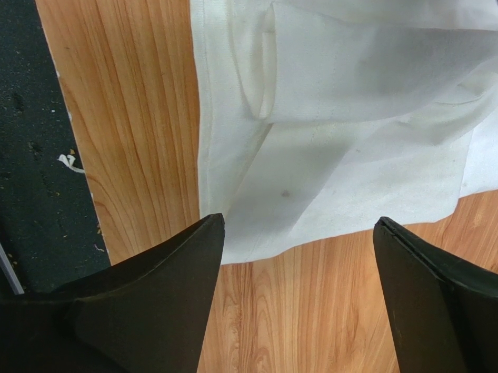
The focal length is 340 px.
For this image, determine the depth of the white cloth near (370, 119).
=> Roughly 5.9 inches.
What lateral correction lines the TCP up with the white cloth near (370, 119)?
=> Right: 1.2 inches.
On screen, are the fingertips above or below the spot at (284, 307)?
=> Above.
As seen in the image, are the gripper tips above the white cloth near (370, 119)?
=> No.
